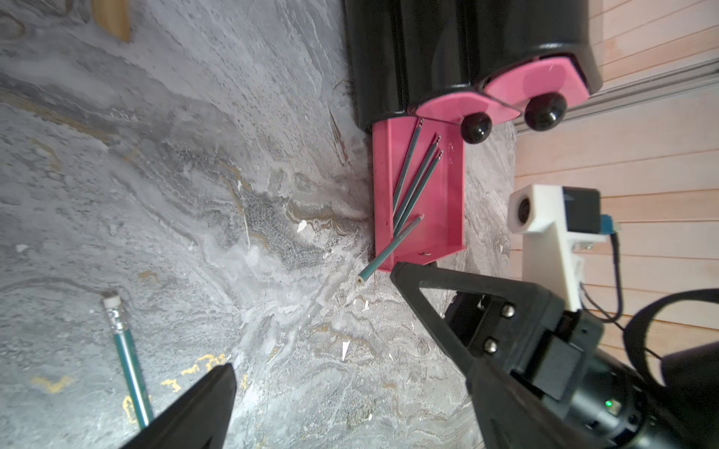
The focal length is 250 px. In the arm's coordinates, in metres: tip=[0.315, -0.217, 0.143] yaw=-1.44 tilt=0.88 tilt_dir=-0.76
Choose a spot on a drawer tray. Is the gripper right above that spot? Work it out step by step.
Drawer tray: pixel (451, 186)
Going straight down, the gripper lands at: (235, 305)
Offset right in the picture ≈ 0.284 m
Offset up in the picture ≈ 0.116 m
Picture right, in the arm's axes = (cos(yaw), sin(yaw)) = (cos(-1.44), sin(-1.44)) = (0.130, -0.991)
Picture up, in the arm's axes = (-sin(yaw), cos(yaw)) = (0.991, 0.130)
Move = offset right * picture right + offset up * picture up = 0.284 * (0.130, -0.991) + 0.116 * (0.991, 0.130) = (0.152, -0.266) m
New position = tip + move = (0.315, -0.217) + (0.152, -0.266) = (0.467, -0.483) m
Distance to move = sqrt(0.152^2 + (-0.266)^2) = 0.306 m
Lined up (within 0.02 m)? 0.306 >= 0.02, so no
